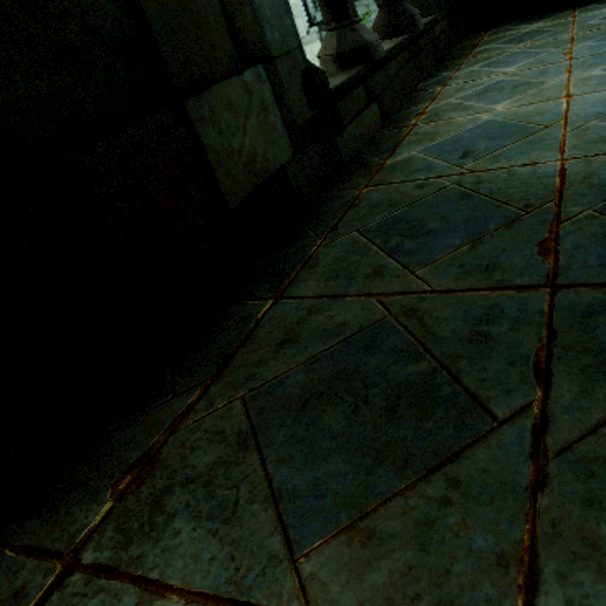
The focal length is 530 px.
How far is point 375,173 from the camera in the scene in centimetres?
249

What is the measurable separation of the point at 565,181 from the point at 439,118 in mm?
1338

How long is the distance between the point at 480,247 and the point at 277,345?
0.69 m

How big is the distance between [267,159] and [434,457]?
4.89ft

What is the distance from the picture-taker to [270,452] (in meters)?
1.22

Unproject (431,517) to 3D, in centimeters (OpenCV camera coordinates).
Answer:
(23, 36, 95)

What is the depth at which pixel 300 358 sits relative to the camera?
1.46 m

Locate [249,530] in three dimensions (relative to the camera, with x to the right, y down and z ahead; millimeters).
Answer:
(-90, 412, 1077)

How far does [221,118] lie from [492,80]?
2229 millimetres

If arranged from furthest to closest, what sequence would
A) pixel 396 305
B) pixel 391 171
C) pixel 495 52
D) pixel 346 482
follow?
1. pixel 495 52
2. pixel 391 171
3. pixel 396 305
4. pixel 346 482

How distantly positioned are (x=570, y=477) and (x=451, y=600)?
28cm

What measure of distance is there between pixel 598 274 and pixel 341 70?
92.0 inches

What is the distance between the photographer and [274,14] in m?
2.21

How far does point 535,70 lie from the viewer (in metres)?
3.15

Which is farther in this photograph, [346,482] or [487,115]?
[487,115]

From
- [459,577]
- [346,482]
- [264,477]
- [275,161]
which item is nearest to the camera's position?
[459,577]

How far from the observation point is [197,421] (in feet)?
4.60

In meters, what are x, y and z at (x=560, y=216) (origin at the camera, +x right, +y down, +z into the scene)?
(0.82, -0.28, 1.58)

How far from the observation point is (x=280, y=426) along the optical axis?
4.18 feet

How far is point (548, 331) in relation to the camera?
1190 mm

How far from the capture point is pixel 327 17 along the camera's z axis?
10.1 ft

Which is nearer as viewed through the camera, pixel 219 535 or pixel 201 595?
pixel 201 595

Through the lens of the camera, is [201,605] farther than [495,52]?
No
